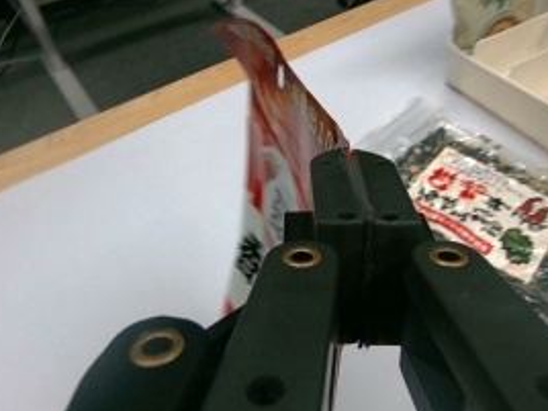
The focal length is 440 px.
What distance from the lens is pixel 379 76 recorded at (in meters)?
0.507

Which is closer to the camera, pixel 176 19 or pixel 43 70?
pixel 43 70

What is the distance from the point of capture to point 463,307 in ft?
0.200

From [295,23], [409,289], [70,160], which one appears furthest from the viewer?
[295,23]

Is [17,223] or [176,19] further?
[176,19]

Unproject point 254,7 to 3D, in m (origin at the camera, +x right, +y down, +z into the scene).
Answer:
(-0.081, -0.876, 1.972)

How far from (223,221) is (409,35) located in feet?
1.215

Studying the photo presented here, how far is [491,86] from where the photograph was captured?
1.412 feet

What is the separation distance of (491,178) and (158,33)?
1.760m

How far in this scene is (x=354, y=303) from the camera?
87 mm

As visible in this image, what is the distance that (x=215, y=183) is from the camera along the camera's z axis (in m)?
0.412

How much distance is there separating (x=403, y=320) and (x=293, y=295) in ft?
0.100

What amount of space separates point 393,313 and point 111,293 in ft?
0.975

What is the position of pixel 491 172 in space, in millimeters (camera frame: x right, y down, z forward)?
(197, -30, 382)

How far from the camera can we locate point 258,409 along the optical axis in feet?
0.157

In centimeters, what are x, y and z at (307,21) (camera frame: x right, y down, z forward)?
(14.7, -78.4, 188.0)

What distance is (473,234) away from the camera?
33.7cm

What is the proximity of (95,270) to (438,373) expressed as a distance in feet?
1.090

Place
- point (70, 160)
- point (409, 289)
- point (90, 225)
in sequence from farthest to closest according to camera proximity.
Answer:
point (70, 160), point (90, 225), point (409, 289)

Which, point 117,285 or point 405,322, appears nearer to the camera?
point 405,322

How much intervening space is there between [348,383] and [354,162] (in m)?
0.214

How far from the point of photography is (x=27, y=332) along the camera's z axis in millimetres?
327

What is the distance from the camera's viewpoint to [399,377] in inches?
11.37
